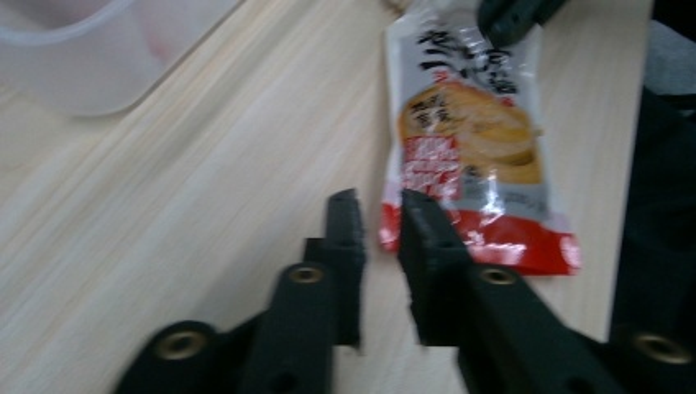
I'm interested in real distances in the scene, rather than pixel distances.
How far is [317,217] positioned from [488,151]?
81 mm

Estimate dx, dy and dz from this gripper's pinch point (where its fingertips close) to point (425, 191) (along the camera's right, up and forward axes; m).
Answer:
(0.022, 0.010, 0.032)

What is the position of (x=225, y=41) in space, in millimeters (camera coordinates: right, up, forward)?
(-61, 77, 175)

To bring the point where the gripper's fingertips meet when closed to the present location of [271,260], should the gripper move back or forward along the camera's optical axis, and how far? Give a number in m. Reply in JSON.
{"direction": "forward", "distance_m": 0.026}

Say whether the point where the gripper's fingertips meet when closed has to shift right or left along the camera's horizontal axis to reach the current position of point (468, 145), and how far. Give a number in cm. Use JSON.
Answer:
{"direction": "right", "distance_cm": 4.4}

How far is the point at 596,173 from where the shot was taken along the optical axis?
0.632ft

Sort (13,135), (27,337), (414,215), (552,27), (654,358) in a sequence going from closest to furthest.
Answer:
(654,358), (414,215), (27,337), (13,135), (552,27)

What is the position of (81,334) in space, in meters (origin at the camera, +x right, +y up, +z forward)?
(-0.089, -0.046, 0.118)

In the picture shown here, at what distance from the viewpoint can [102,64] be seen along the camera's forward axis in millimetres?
120

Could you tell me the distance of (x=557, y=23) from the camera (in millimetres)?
237

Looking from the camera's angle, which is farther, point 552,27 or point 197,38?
point 552,27

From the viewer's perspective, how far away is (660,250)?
0.726 ft

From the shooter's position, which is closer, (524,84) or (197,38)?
(197,38)

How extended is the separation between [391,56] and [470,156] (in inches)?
2.76

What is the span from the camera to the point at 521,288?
6.7 cm

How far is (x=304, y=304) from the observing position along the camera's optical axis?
6.3cm

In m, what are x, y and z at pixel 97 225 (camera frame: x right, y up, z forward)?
(-0.093, -0.011, 0.131)

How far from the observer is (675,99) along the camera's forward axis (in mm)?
945

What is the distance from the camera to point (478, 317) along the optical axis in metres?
0.065

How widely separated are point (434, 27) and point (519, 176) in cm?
9.5

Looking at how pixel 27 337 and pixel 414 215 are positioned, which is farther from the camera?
pixel 27 337

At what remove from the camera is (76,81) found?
0.395 feet

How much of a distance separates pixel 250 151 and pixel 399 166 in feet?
0.214

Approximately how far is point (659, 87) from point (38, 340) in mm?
1385

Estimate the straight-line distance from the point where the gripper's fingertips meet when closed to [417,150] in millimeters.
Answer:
54

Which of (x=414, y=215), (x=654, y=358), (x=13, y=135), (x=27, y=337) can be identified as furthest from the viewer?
(x=13, y=135)

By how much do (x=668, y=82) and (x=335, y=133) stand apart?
1.312m
